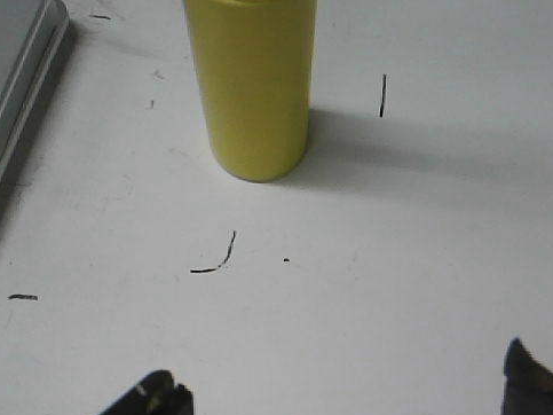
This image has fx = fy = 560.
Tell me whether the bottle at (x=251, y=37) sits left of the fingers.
Yes.
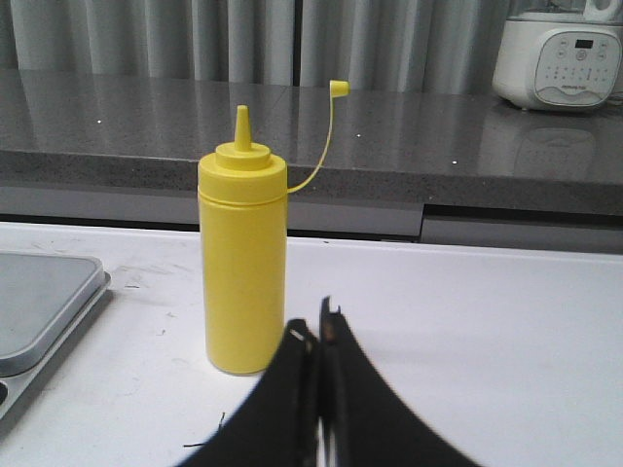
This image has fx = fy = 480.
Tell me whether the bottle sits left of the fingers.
Yes.
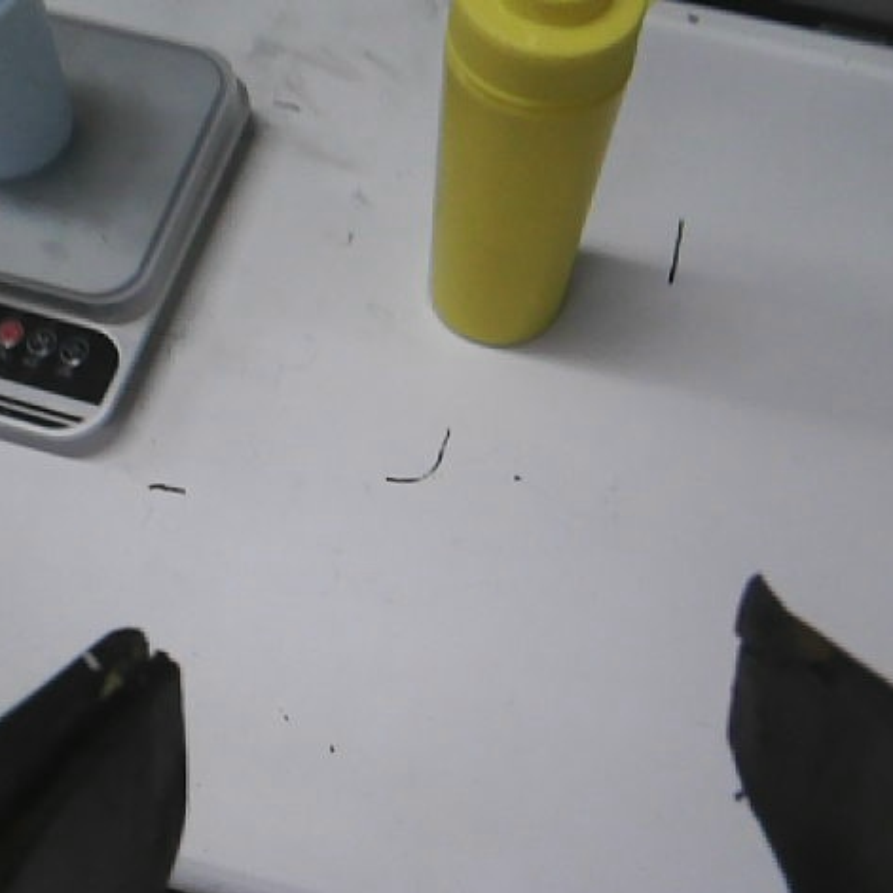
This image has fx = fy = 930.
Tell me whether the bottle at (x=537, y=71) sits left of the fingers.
No.
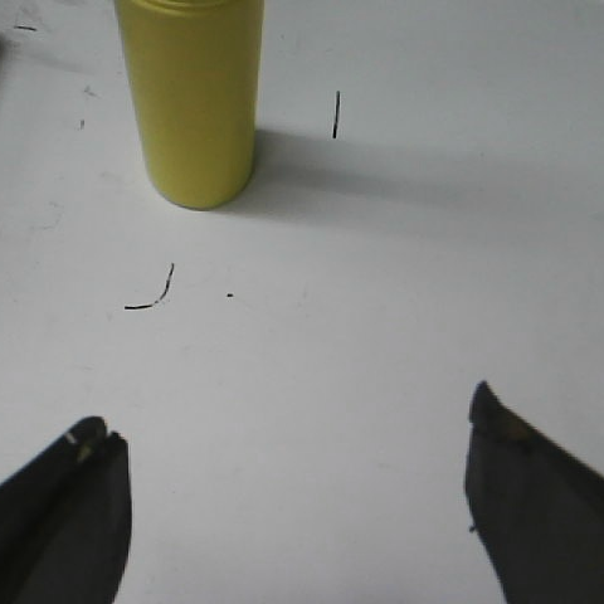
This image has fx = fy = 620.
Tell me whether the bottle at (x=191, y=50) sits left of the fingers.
Yes.
